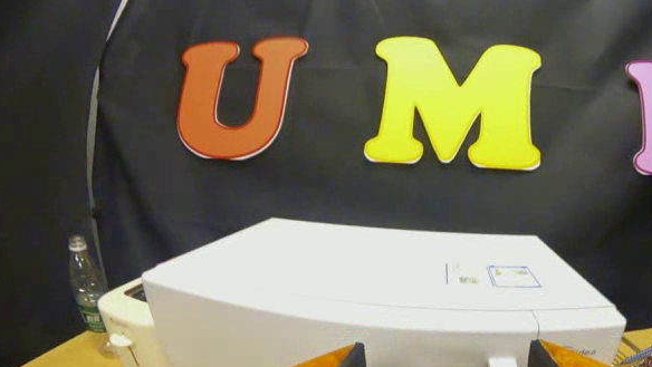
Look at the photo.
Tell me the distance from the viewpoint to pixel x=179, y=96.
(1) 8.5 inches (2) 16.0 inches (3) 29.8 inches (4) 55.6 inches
3
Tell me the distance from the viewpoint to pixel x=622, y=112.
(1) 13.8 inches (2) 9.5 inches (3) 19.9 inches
3
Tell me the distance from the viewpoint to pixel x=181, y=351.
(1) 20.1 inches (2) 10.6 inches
2
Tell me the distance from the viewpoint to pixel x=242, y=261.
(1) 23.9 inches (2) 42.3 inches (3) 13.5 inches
3
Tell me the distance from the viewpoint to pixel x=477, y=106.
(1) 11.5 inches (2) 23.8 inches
2
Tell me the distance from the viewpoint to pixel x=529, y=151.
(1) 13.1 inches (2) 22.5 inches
2
